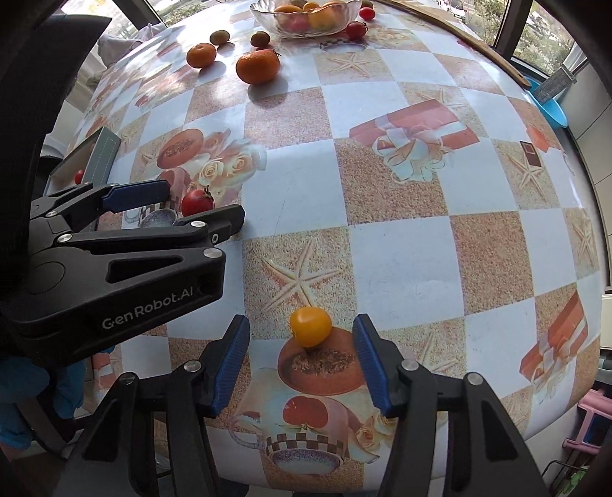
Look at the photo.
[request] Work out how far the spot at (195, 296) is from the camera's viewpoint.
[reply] That's 0.081 metres.
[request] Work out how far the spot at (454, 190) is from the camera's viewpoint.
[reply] That's 0.125 metres.
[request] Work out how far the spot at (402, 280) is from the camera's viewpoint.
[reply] That's 0.124 metres.
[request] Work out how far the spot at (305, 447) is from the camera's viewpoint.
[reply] That's 0.110 metres.
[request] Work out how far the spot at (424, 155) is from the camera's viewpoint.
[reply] That's 0.132 metres.
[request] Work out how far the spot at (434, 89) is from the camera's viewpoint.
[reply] That's 0.137 metres.
